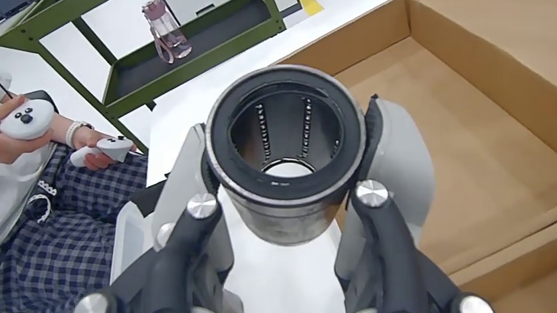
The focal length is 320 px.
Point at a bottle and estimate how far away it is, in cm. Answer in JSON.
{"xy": [171, 43], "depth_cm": 115.7}
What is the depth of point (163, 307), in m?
0.063
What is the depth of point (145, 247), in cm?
31.7
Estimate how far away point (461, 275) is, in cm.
19.2
